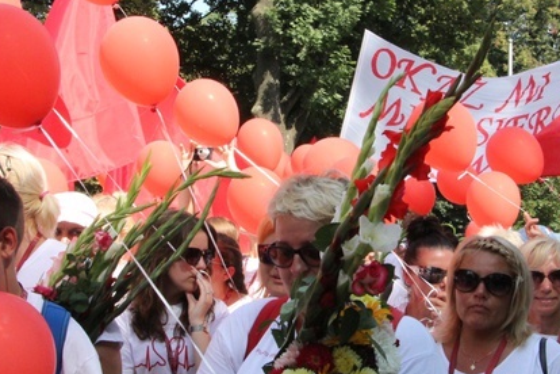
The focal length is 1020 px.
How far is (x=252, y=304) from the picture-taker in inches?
105

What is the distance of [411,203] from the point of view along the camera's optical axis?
730cm

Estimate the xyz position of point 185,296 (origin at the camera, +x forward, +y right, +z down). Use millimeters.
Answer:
(4337, -398, 462)

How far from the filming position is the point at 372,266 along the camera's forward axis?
1.99 meters

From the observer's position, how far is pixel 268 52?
19.8m

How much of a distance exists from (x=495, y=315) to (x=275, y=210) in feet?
3.96

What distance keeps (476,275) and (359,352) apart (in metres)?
1.48

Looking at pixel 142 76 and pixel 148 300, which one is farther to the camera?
pixel 142 76

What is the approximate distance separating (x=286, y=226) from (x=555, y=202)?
3051 cm

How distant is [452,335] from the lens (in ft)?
11.6

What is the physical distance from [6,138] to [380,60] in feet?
12.2

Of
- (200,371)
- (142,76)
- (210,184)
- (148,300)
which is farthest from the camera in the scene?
(210,184)

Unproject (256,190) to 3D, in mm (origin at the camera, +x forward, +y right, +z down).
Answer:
(6927, -160, 23)

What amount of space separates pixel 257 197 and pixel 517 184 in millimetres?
2790

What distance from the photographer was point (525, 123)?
980cm

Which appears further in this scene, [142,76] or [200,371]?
[142,76]

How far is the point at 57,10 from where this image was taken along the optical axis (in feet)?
35.8

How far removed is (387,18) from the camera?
2018 cm

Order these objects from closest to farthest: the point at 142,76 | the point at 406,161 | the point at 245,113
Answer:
the point at 406,161, the point at 142,76, the point at 245,113

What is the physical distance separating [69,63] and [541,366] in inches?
328

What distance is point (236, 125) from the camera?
6.98 metres

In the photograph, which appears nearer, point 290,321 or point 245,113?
point 290,321

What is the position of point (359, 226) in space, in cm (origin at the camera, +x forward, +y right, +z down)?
(199, 15, 8)
